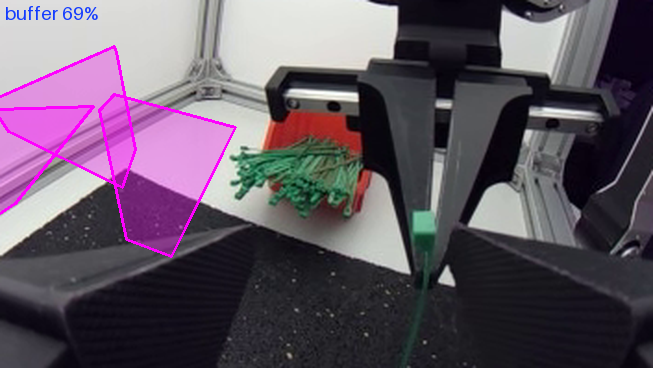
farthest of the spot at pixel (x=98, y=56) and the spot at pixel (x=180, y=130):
the spot at pixel (x=180, y=130)
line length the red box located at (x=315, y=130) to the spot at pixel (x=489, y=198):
0.325m
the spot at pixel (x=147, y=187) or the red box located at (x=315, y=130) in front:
the spot at pixel (x=147, y=187)
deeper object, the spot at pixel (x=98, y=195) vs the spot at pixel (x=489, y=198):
the spot at pixel (x=489, y=198)
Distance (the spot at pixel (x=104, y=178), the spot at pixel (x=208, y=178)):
0.159m
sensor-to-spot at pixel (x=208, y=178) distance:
0.611m
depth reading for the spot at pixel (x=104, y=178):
0.557m
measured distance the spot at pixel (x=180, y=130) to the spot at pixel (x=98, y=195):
0.252m
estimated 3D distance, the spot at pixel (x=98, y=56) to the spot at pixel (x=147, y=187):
0.243m
